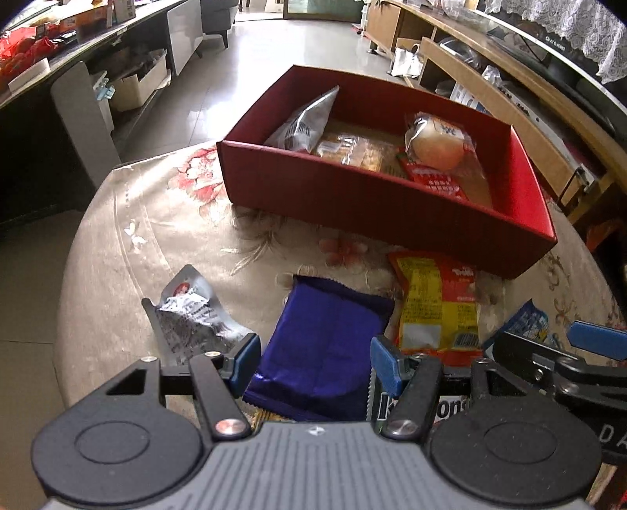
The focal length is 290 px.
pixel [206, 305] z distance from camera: 19.0cm.
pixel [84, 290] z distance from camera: 19.5cm.
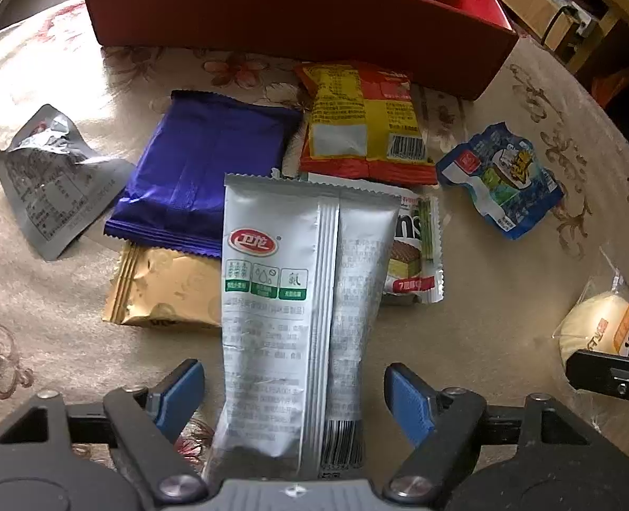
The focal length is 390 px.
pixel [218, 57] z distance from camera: 23.2cm.
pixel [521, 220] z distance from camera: 20.6cm.
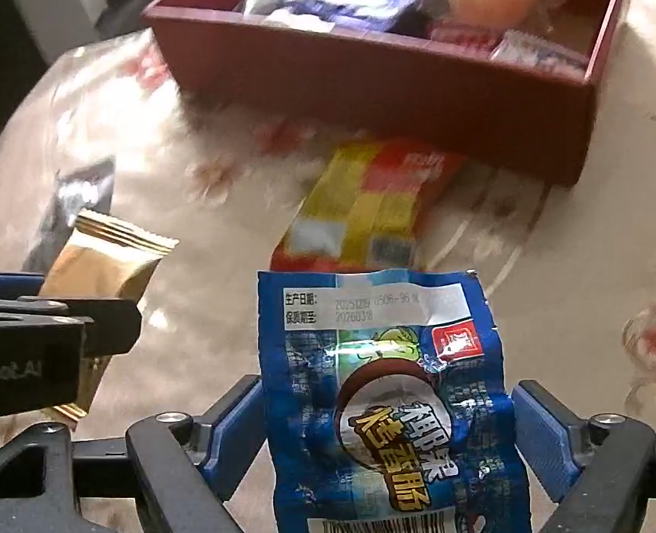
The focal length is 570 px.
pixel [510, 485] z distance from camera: 12.0cm.
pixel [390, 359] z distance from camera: 13.2cm.
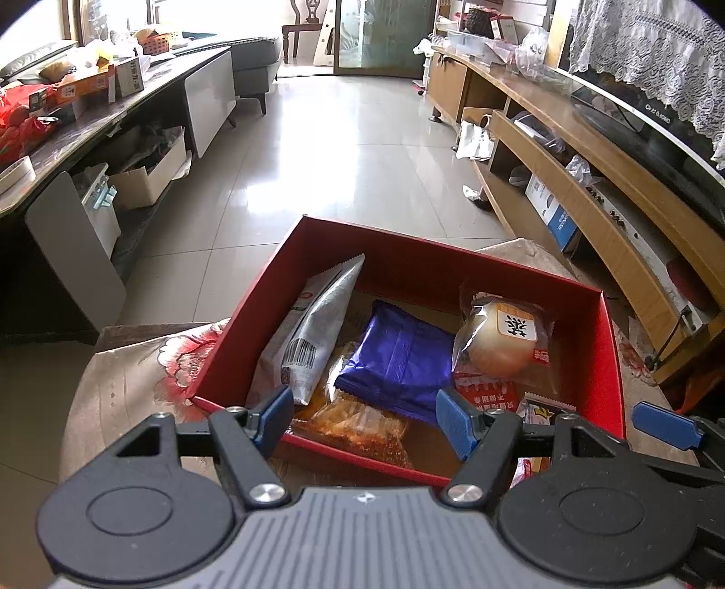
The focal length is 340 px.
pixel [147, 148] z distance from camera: 64.6cm.
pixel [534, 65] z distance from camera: 71.0cm.
